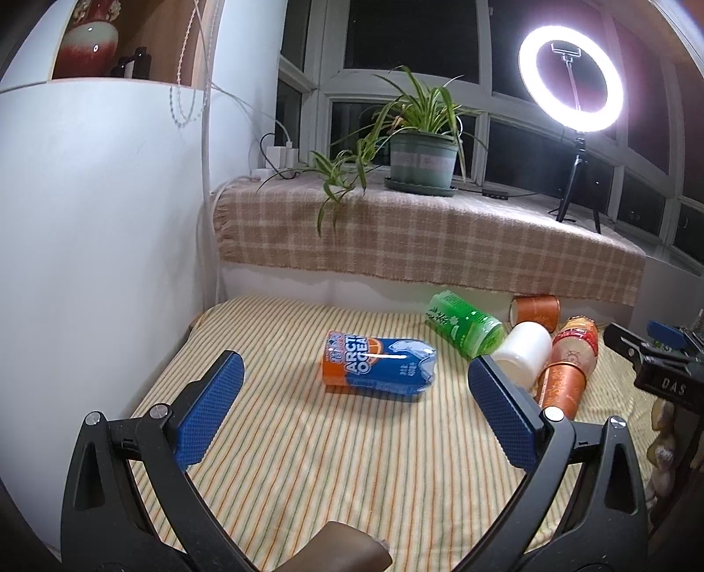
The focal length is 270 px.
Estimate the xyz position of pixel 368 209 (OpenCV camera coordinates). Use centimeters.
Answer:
(2.4, -10.9, 40.4)

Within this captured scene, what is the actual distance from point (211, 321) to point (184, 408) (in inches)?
15.51

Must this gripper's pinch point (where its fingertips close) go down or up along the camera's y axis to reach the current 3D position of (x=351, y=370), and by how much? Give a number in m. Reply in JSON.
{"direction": "down", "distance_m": 0.063}

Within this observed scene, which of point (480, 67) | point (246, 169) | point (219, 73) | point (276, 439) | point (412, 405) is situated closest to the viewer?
point (276, 439)

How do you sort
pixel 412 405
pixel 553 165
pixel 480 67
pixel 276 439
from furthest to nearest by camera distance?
pixel 553 165
pixel 480 67
pixel 412 405
pixel 276 439

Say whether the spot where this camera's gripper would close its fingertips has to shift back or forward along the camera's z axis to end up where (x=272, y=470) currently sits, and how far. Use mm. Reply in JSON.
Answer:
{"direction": "forward", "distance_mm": 75}

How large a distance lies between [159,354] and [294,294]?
26.8 centimetres

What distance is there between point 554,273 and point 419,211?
28.5 cm

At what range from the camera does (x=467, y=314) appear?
0.365 meters

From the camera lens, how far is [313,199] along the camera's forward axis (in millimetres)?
407

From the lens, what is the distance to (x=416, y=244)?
0.417m

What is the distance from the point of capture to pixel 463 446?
0.779ft

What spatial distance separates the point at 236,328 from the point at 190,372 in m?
0.117

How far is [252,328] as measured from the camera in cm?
40.6

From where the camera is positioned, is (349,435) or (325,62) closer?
(349,435)

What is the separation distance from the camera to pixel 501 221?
0.384 m

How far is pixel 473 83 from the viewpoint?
863 mm

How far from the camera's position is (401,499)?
18.3cm

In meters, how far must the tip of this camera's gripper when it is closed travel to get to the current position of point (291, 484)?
0.175

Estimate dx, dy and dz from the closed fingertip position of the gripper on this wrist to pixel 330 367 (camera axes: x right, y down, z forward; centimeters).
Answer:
(-2.4, 6.0, 15.7)

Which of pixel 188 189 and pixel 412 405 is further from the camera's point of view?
pixel 188 189

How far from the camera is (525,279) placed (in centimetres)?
41.3

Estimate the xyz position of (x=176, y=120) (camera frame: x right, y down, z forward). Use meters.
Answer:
(-0.276, -0.251, 0.302)

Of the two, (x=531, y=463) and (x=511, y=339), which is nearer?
(x=531, y=463)

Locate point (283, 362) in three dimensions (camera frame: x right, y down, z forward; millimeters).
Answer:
(-93, 109, 345)

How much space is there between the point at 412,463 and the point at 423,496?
40 millimetres

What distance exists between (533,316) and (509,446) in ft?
1.413
